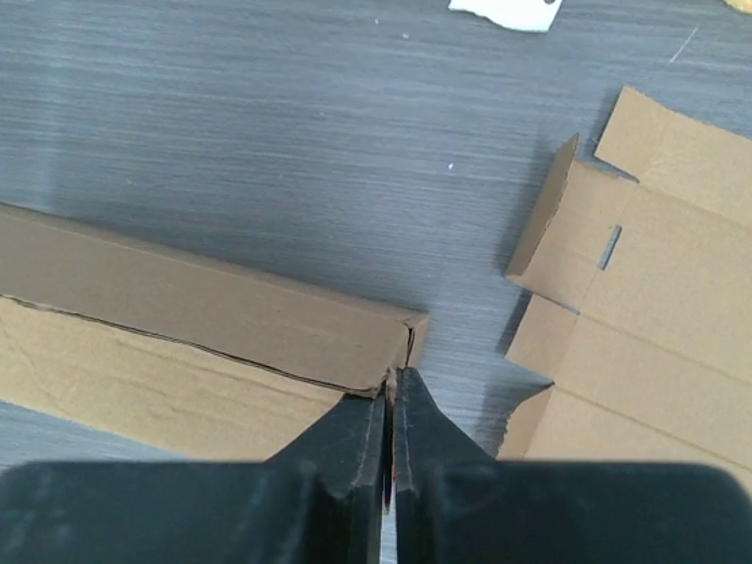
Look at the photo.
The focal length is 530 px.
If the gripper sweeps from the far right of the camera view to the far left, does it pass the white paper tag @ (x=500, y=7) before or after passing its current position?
before
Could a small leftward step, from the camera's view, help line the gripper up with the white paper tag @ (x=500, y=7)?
no
